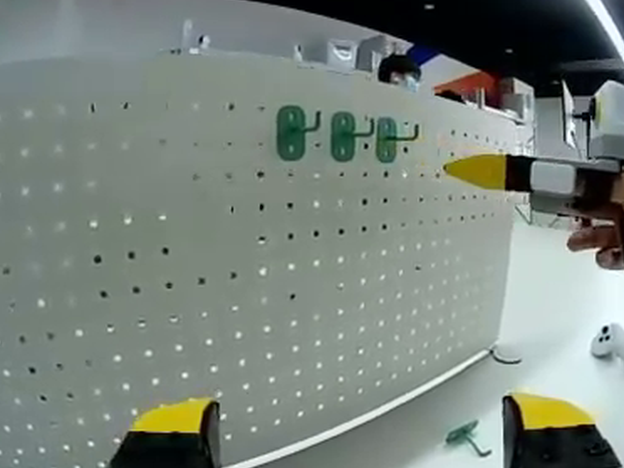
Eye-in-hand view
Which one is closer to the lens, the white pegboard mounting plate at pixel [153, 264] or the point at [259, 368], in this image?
white pegboard mounting plate at pixel [153, 264]

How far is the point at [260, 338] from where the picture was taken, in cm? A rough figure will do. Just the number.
29

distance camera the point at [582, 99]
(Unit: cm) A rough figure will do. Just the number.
406

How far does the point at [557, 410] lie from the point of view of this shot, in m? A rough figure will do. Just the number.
0.08

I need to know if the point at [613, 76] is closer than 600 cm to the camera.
Yes.

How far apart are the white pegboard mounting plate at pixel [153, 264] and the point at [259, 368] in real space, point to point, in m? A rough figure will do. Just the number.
0.13

